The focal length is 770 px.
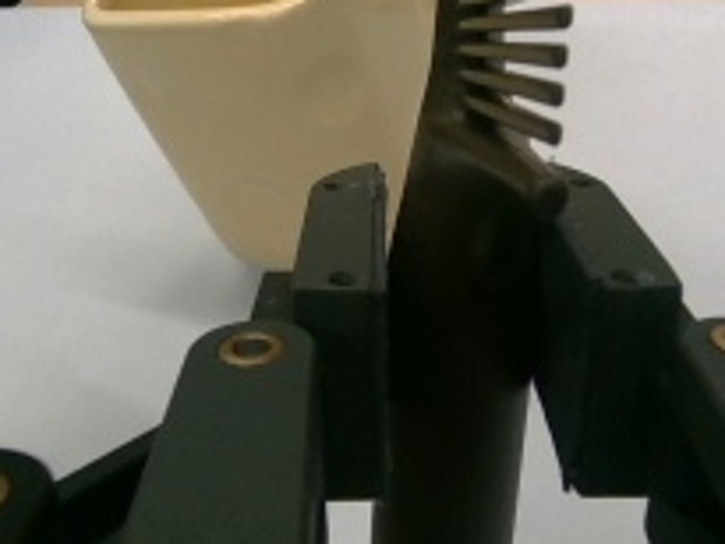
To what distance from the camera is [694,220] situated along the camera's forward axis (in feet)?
0.812

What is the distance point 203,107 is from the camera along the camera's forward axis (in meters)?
0.215

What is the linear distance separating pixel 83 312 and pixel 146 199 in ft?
0.203

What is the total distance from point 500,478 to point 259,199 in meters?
0.159

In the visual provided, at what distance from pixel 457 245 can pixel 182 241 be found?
0.243m

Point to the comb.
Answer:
(503,19)

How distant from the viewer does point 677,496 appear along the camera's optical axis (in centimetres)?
7.5

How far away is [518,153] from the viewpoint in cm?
8.8

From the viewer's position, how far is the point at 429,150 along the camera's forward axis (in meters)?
0.090

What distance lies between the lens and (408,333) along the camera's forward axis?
0.092 m

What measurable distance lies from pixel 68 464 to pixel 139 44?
13.9 cm

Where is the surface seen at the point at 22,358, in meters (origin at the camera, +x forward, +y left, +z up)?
(0.298, 0.128, -0.033)

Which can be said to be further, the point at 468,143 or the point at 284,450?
the point at 468,143

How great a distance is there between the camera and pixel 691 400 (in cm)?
7.0

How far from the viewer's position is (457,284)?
0.089 meters

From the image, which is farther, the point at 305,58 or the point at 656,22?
the point at 656,22

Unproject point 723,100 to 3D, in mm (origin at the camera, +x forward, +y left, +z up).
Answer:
(281, -136, 65)

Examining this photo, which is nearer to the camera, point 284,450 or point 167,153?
point 284,450
